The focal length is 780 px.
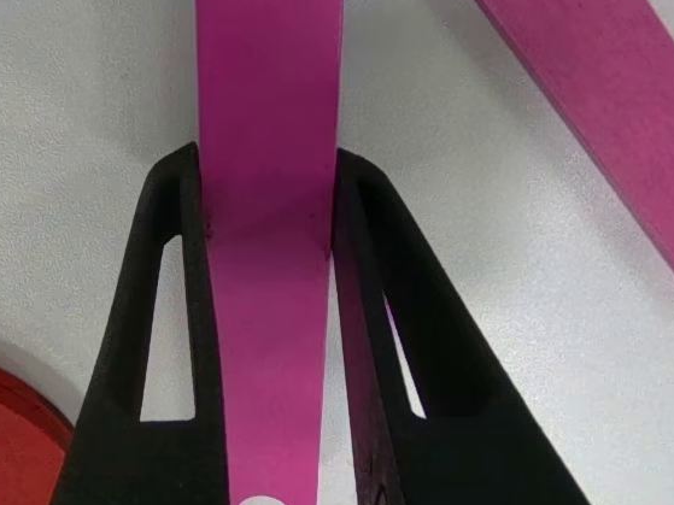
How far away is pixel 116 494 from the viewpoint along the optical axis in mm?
71

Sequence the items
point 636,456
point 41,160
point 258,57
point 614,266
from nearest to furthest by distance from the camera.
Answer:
point 258,57 → point 41,160 → point 614,266 → point 636,456

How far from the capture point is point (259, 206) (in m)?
0.110

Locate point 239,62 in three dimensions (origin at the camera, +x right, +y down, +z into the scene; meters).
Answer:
(-0.013, -0.025, 0.100)

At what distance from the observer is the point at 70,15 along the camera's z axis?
0.110 meters

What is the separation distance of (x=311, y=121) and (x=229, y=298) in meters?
0.030

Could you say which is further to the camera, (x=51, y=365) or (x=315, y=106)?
(x=51, y=365)

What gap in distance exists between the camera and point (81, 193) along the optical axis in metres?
0.124

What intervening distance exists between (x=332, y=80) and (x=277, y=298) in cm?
3.4

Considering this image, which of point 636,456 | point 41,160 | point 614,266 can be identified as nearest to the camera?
point 41,160

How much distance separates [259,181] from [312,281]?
0.018 m

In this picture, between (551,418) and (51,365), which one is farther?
(551,418)

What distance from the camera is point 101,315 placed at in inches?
5.33

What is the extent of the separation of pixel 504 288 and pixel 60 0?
8.9 cm

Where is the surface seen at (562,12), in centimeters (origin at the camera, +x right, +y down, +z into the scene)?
(3.2, -3.5, 11.6)

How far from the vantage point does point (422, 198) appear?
0.439 ft

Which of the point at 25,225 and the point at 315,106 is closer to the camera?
the point at 315,106

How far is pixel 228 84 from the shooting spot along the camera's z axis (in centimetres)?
10.1

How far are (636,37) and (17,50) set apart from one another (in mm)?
92

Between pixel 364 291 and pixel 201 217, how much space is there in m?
0.024

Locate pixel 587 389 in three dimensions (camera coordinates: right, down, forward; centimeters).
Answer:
(4.6, 2.6, 15.8)

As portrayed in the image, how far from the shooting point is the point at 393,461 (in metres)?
0.079

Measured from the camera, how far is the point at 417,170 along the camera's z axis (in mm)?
131
